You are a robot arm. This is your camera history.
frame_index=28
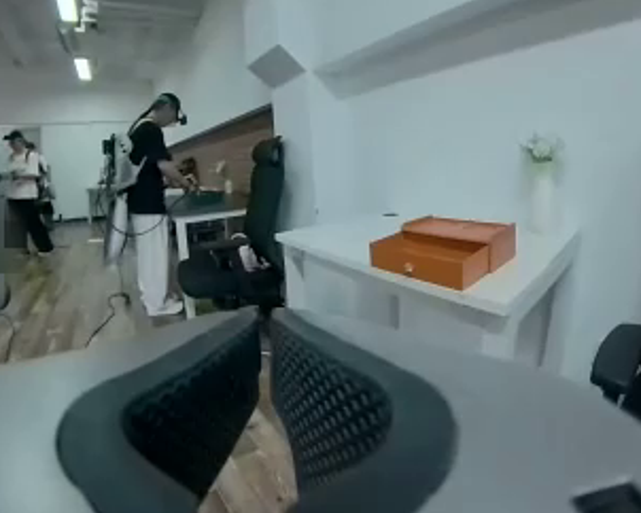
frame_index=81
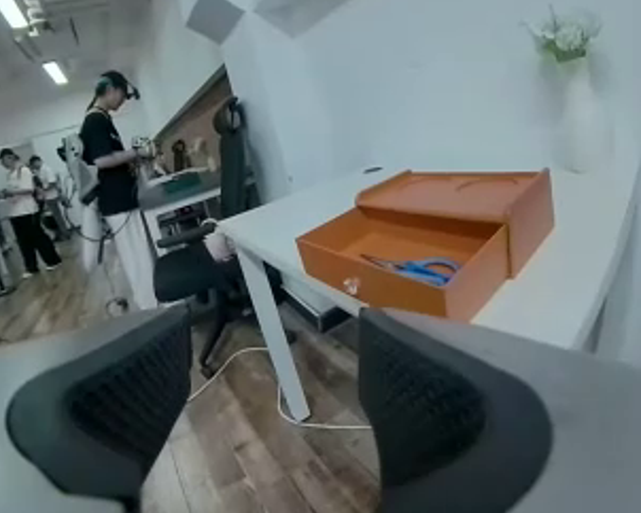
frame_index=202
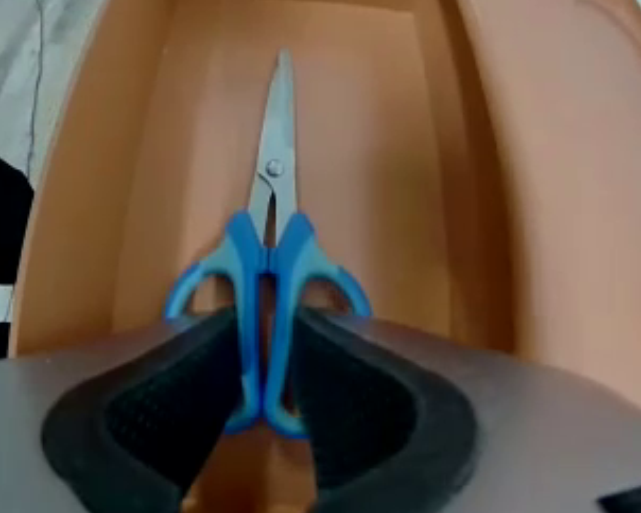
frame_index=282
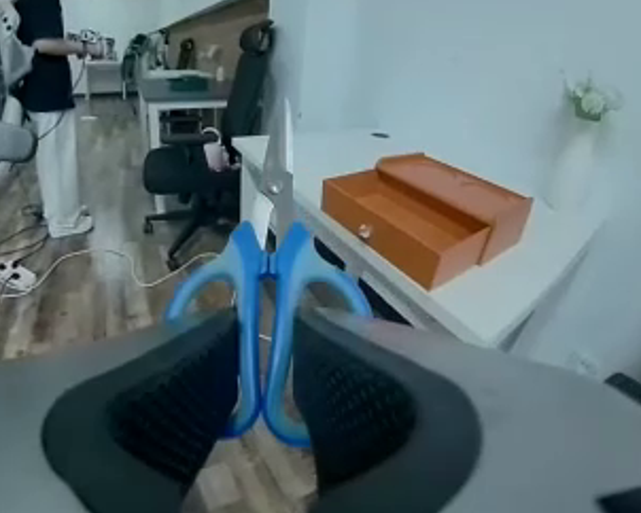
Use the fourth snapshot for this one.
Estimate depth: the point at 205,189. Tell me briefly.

The depth is 1.46 m.

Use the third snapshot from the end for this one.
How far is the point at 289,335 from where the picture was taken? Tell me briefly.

Its depth is about 1.67 m.

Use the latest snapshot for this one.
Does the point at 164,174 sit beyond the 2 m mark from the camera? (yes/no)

No.

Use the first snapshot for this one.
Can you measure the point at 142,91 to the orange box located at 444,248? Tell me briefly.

Roughly 6.45 m in a straight line.

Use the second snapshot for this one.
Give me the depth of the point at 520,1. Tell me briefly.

0.53 m, roughly.

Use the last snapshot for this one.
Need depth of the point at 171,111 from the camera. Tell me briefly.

Its depth is about 1.67 m.

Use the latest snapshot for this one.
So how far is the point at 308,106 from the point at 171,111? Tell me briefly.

I'd say 0.95 m.

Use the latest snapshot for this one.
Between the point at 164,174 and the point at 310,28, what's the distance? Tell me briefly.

My estimate is 0.98 m.

